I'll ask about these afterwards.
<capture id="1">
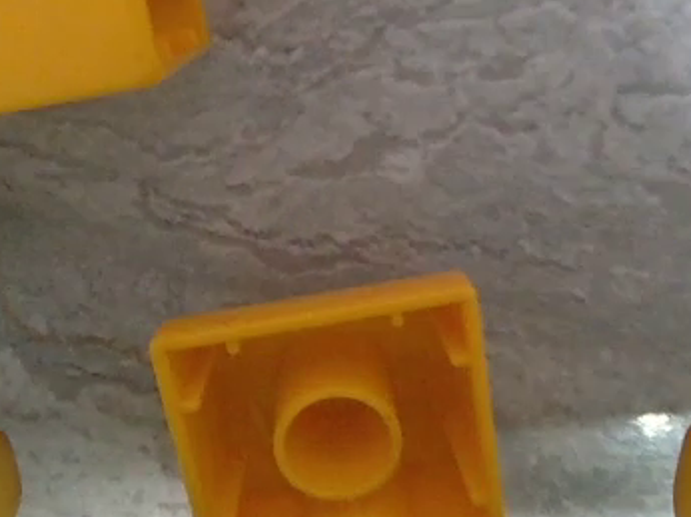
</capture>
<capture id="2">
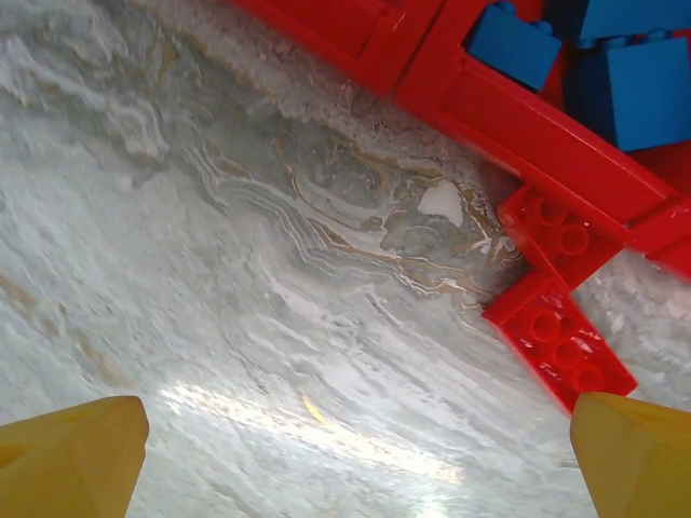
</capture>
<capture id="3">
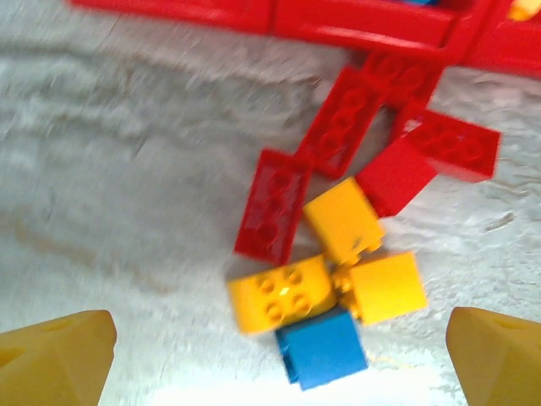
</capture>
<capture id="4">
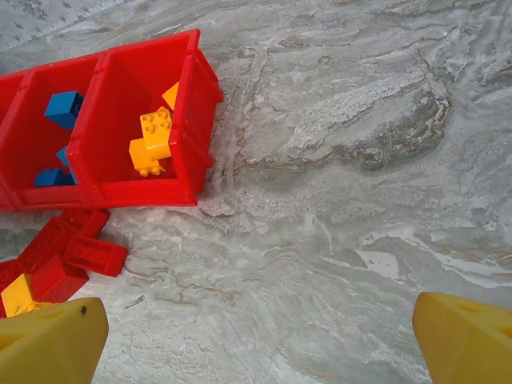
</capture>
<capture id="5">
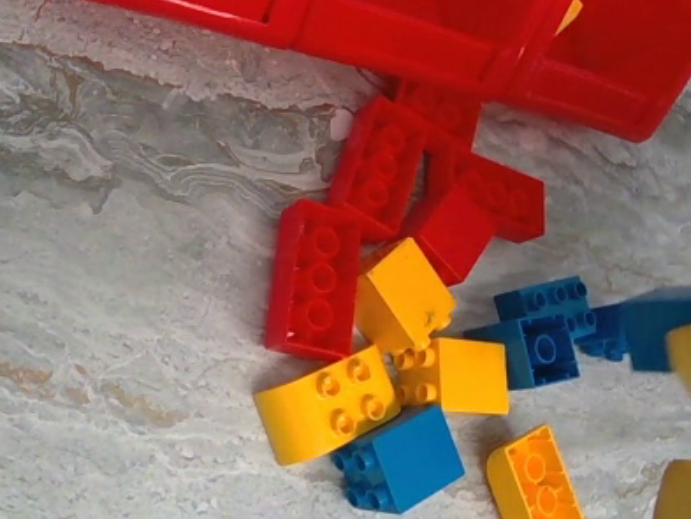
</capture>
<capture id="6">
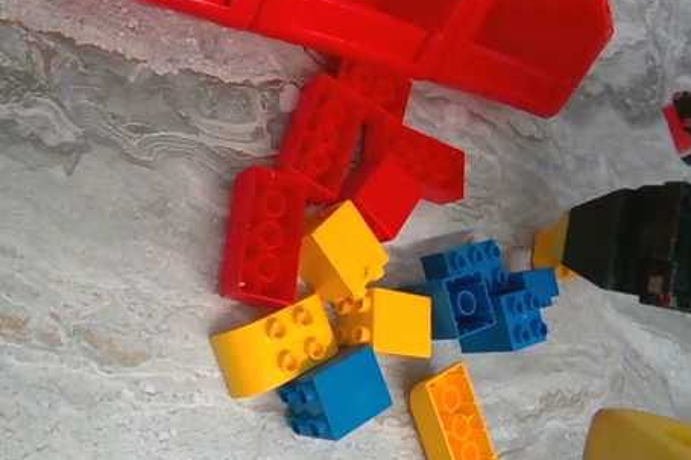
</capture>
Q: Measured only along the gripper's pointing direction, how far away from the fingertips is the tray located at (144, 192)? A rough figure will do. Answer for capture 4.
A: 8 in.
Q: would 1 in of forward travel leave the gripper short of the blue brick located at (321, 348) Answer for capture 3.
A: Yes.
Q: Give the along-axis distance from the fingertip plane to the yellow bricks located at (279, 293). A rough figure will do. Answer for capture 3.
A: 3 in.
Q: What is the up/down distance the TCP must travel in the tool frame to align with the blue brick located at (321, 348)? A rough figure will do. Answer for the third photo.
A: 3 in down.
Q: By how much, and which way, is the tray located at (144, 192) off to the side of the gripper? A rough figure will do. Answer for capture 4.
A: 4 in left.
